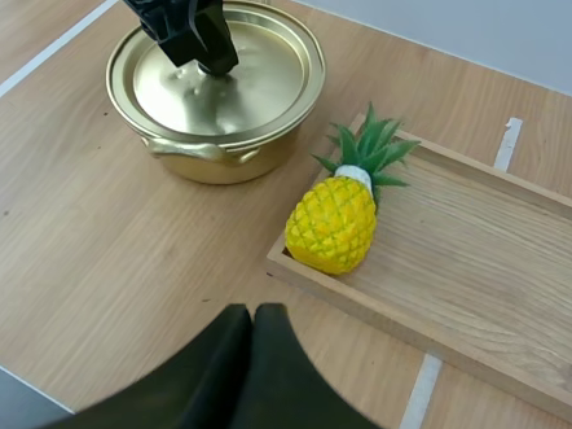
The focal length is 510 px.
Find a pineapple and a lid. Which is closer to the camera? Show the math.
Pineapple: at (329, 230), depth ≈ 32.5 cm
Lid: at (249, 106), depth ≈ 37.3 cm
Comparison: 32.5 < 37.3
Answer: pineapple
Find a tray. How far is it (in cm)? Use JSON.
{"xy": [524, 287], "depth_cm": 36.9}
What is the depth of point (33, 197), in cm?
40.6
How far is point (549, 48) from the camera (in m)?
0.476
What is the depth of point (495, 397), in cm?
33.0
